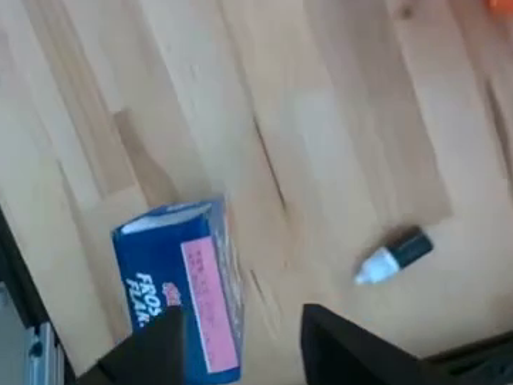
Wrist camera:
Operator: Scanning sideways across the image, starting from which edge, right or left, would the tiny bottle at <392, 256> turn up sooner?
Robot: right
Operator: To get the tiny bottle at <392, 256> out of the picture by the longest sideways route, do I slide it left or right?
Robot: left
